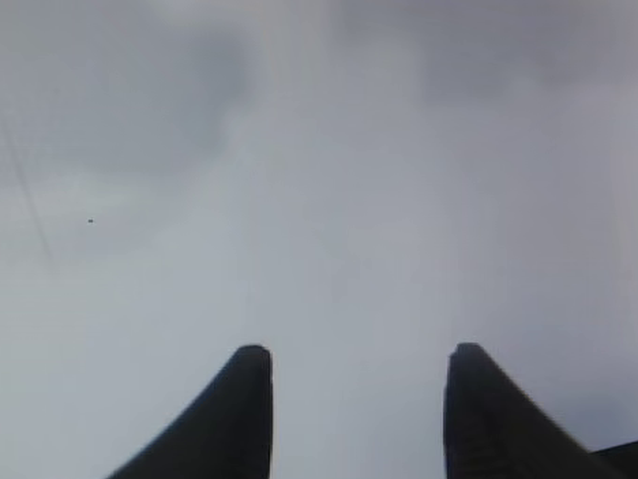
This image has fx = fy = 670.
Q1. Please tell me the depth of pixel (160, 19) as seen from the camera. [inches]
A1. 8.7 inches

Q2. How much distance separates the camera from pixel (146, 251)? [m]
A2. 0.239 metres

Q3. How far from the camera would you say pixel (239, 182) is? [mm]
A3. 237 millimetres

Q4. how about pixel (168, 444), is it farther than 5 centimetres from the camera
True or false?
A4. true

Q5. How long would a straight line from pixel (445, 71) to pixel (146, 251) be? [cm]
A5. 12.4 centimetres

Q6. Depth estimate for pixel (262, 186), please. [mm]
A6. 239 millimetres

